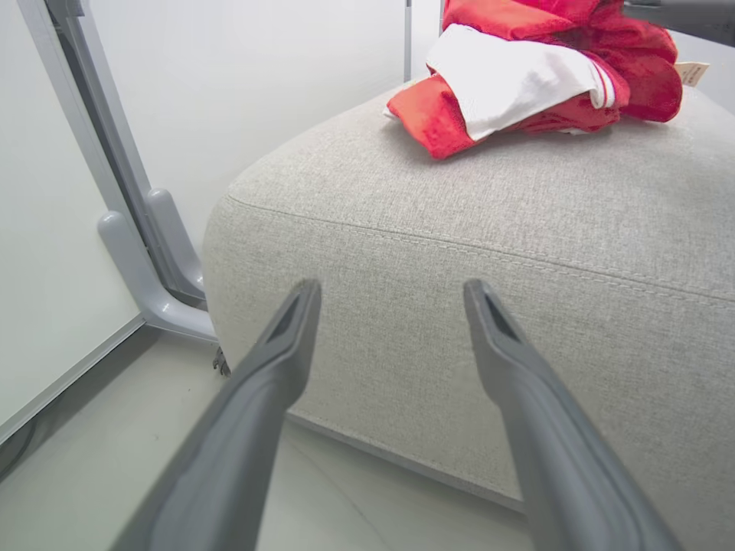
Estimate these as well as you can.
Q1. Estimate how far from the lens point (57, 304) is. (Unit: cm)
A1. 49.3 cm.

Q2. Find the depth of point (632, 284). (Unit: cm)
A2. 19.9 cm.

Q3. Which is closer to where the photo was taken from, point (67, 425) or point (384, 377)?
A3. Point (384, 377).

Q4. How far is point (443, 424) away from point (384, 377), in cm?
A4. 6.0 cm.

